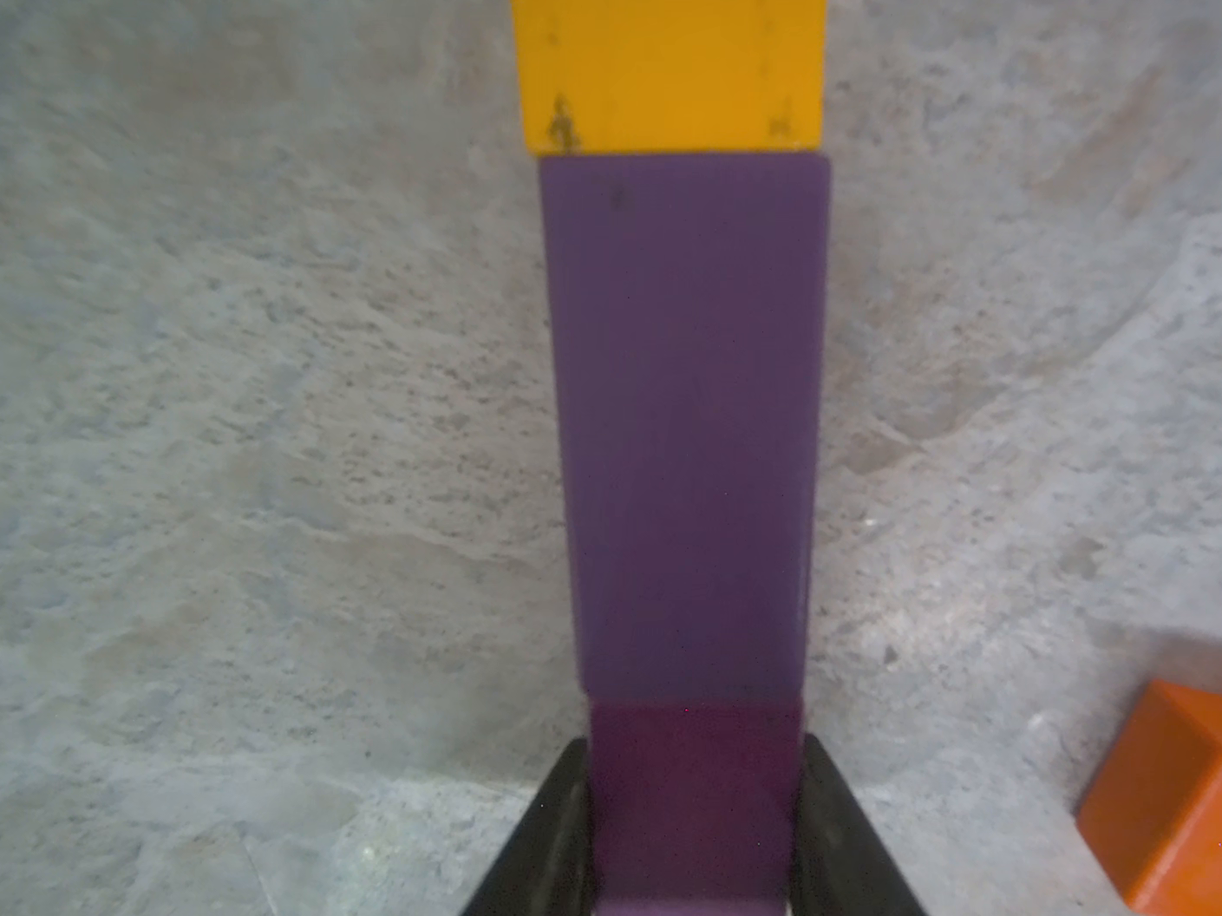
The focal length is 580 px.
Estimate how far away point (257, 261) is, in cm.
7.3
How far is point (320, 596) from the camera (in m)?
0.086
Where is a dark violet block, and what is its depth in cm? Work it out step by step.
Position in the image: (694, 769)
Edge pixels: (592, 811), (793, 811)
Apparent size = 793 − 592 = 201 px
Physical size ≈ 2.7 cm
Depth = focal length × physical size / apparent size = 580 × 2.7 / 201 = 7.8 cm
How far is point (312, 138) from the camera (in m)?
0.069
